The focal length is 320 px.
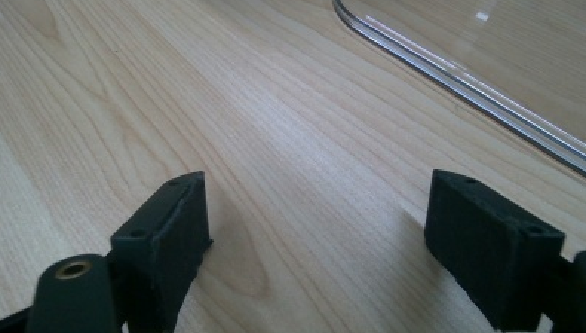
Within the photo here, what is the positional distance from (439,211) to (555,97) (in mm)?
97

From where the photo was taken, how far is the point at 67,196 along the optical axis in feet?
0.36

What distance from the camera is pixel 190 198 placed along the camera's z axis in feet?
0.24

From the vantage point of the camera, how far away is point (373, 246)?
0.10m

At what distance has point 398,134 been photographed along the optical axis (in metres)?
0.12

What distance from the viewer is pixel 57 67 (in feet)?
0.47

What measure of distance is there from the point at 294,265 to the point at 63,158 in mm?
94

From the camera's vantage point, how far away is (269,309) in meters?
0.09

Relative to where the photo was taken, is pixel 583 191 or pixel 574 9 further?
pixel 574 9

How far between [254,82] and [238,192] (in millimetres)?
52

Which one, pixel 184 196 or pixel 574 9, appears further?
pixel 574 9

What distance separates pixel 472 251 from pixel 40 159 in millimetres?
143

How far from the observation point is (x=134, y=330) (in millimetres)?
61

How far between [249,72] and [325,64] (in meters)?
0.03

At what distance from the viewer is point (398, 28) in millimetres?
156

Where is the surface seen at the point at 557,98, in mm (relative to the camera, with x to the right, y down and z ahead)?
(109, -28, 134)

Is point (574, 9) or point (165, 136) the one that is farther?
point (574, 9)

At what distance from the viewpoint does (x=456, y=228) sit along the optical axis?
0.256 feet

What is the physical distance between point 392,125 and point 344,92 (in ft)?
0.08

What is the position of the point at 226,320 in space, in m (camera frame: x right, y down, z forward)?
(-0.019, 0.044, 0.092)

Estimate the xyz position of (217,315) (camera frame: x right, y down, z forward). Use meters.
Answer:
(-0.022, 0.043, 0.092)

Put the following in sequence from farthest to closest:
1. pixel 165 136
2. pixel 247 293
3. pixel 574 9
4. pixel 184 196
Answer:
pixel 574 9
pixel 165 136
pixel 247 293
pixel 184 196

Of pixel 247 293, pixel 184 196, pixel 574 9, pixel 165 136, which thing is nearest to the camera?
pixel 184 196
